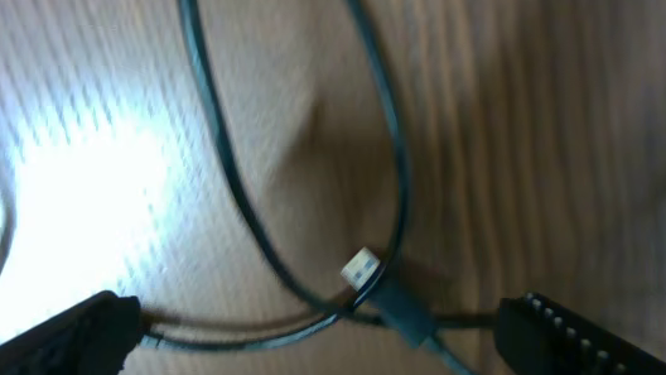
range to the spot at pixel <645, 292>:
7.3 inches
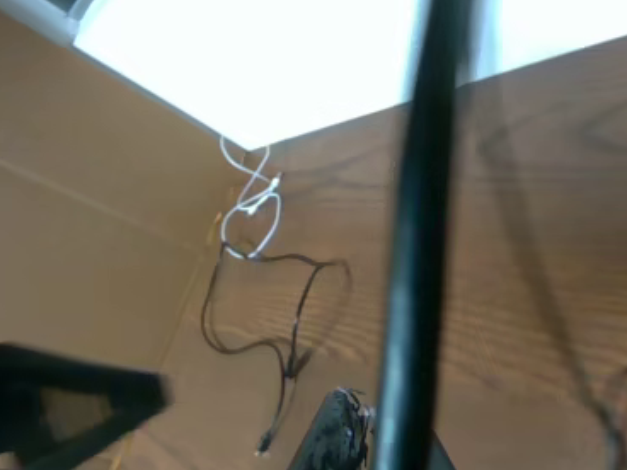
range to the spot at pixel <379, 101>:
30.1 inches
